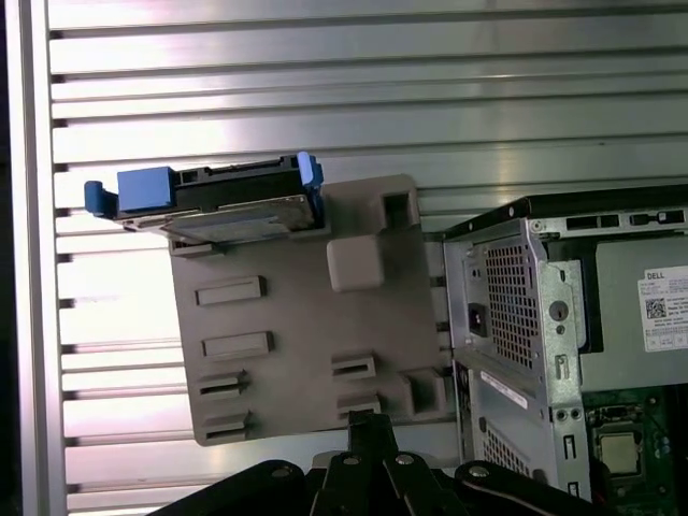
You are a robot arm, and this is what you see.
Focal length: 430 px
distance the holder at pixel (290,321) to the disk at pixel (226,205) ... 16.5 cm
the point at (31,315) camera range ... 36.5 cm
shallower of the holder at pixel (290,321) and the disk at pixel (226,205) ... the disk
